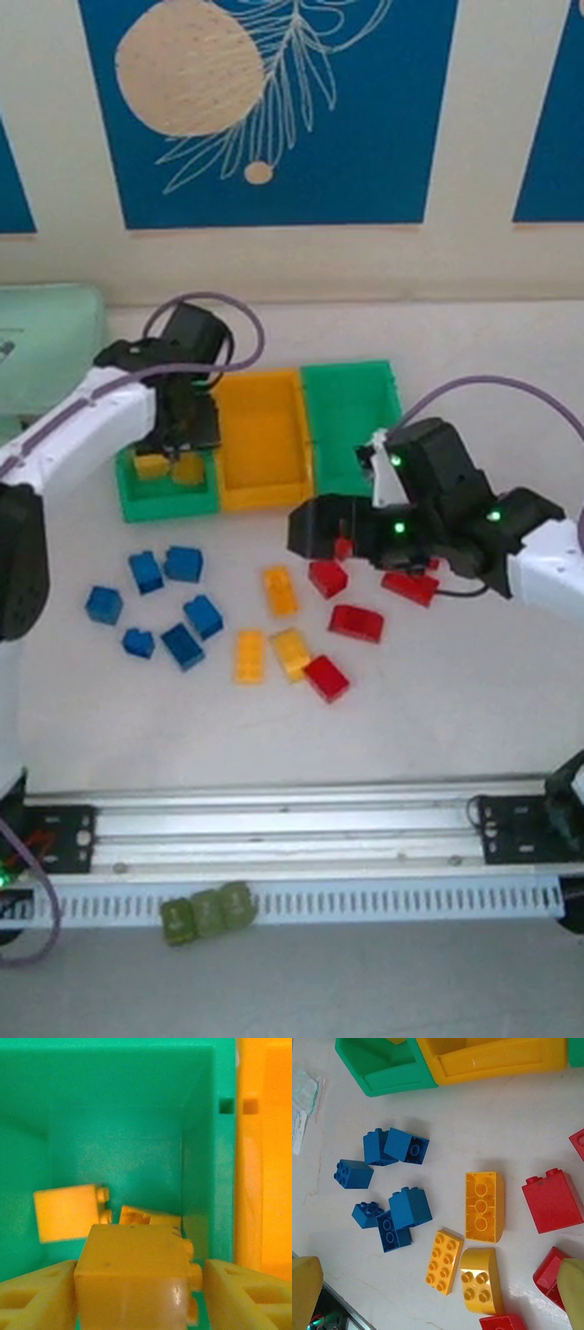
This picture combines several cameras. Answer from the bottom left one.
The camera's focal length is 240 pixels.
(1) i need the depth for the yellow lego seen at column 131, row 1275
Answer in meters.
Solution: 0.072 m
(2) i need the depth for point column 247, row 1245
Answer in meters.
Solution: 0.100 m
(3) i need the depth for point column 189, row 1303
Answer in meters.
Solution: 0.077 m
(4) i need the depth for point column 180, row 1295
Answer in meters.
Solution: 0.074 m
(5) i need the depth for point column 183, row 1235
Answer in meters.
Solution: 0.165 m
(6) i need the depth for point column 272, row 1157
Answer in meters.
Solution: 0.175 m
